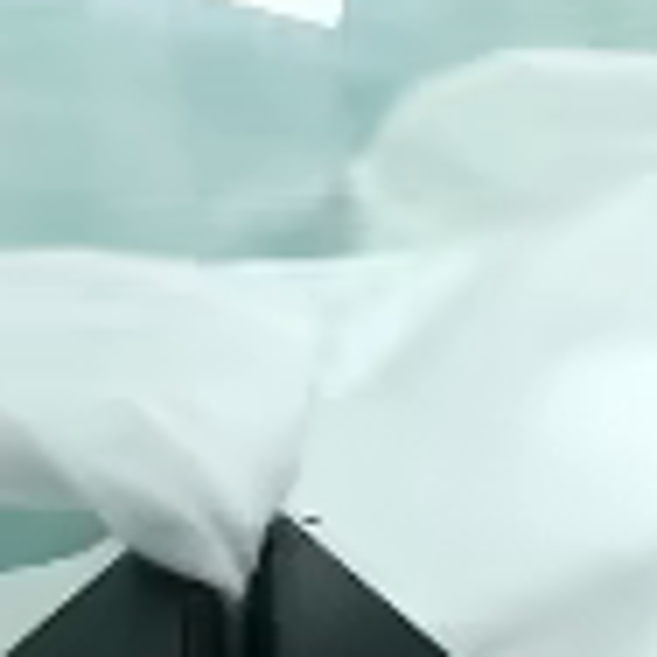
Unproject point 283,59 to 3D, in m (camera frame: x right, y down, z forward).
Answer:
(-0.017, -0.100, 0.626)

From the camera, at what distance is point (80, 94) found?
55.3cm

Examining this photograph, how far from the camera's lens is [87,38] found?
0.565 m

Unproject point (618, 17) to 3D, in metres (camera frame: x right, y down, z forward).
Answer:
(0.135, -0.145, 0.786)

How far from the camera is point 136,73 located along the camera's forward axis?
22.58 inches

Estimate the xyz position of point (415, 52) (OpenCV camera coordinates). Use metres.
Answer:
(0.035, -0.112, 0.680)

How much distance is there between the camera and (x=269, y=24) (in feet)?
2.062

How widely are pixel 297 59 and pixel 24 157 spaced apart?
5.58 inches

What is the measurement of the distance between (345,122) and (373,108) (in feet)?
0.064

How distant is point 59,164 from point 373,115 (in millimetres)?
156

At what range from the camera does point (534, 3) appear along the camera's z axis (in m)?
0.747

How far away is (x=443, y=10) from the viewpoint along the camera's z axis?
0.701m

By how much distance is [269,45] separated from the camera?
62.4cm

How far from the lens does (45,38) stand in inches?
21.72

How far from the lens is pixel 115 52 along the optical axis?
0.571 meters

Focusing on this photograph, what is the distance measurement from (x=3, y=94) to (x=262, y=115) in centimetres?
11.0

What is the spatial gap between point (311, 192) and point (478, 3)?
6.22 inches
